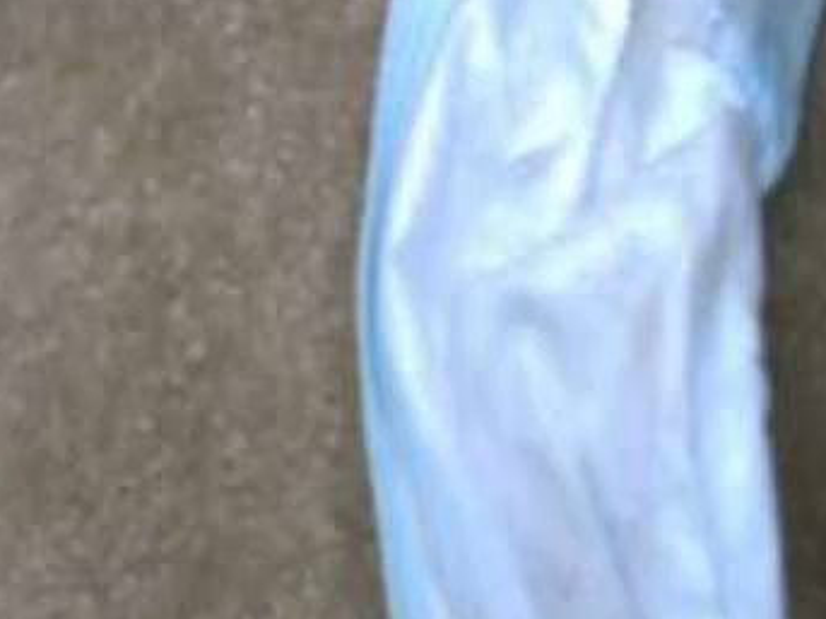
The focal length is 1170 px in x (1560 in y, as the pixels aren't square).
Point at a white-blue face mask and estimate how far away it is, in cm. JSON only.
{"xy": [588, 321], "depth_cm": 17.7}
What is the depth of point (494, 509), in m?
0.17
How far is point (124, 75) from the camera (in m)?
0.22
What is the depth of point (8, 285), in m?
0.21
